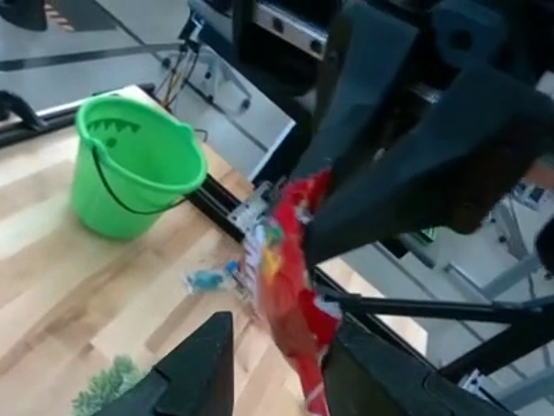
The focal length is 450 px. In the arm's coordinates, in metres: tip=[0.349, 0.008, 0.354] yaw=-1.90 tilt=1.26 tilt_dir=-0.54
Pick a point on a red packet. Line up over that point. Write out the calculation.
Red packet: at (304, 319)
Where the gripper would land: (279, 332)
Gap right in the image ≈ 0.001 m
Gap up in the image ≈ -0.001 m
Image right, in the arm's axes = (cos(yaw), sin(yaw)) = (cos(-1.90), sin(-1.90)) = (-0.323, -0.946)
Image up, in the arm's axes = (-sin(yaw), cos(yaw)) = (0.946, -0.323)
Move = gap right * image right + gap up * image up = 0.001 * (-0.323, -0.946) + (-0.001) * (0.946, -0.323) = (-0.001, -0.001) m
Goal = tip + move = (0.349, 0.008) + (-0.001, -0.001) = (0.348, 0.007) m
Distance to move = sqrt((-0.001)^2 + (-0.001)^2) = 0.001 m
Already lined up (within 0.02 m)? 0.001 < 0.02, so yes
